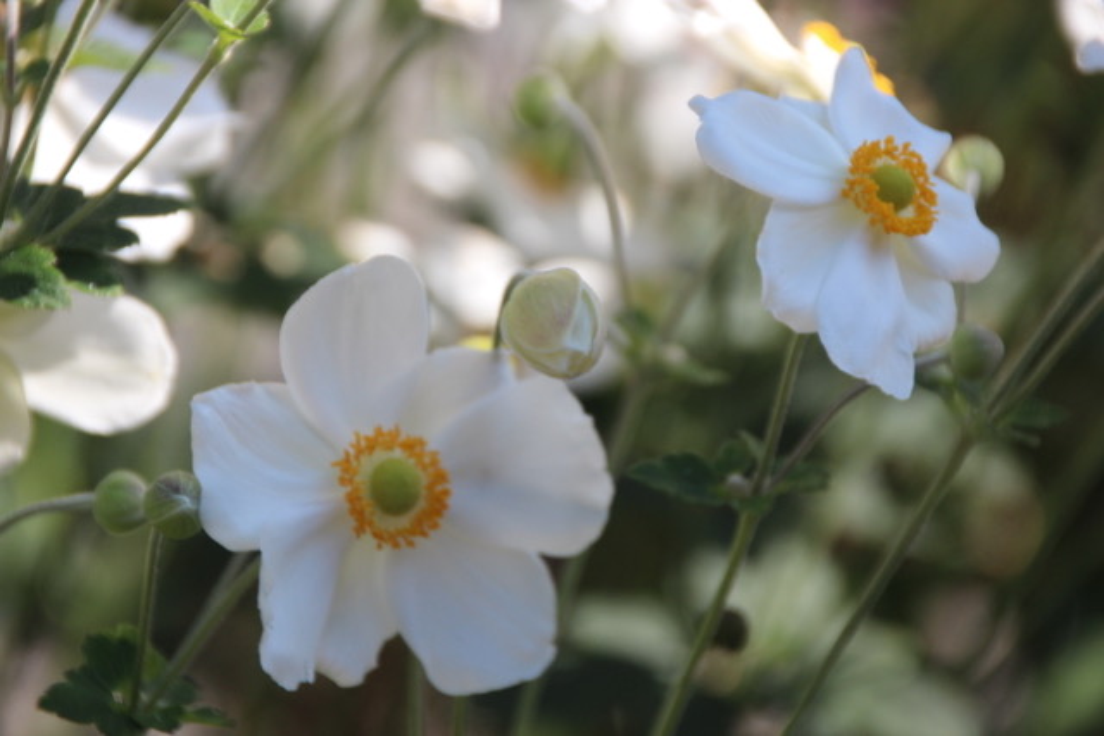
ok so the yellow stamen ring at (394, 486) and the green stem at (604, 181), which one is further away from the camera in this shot The green stem is more distant.
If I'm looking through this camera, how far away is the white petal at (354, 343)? Around 14.4 inches.
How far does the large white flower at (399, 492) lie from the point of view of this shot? 14.1 inches, roughly.
